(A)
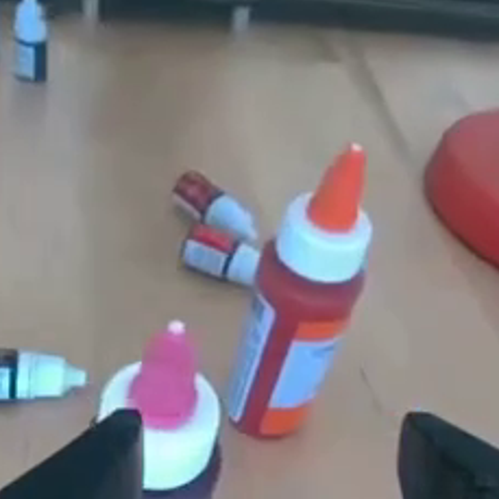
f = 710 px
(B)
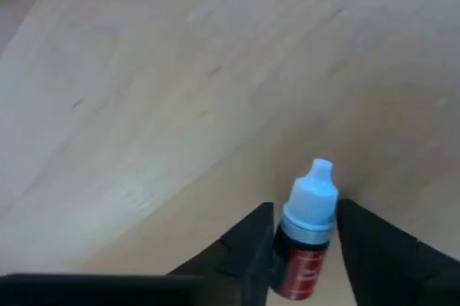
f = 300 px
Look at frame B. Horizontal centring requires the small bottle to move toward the left.
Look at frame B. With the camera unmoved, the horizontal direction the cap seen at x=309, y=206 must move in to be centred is left.
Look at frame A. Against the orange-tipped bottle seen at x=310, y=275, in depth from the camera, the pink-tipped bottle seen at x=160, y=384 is closer.
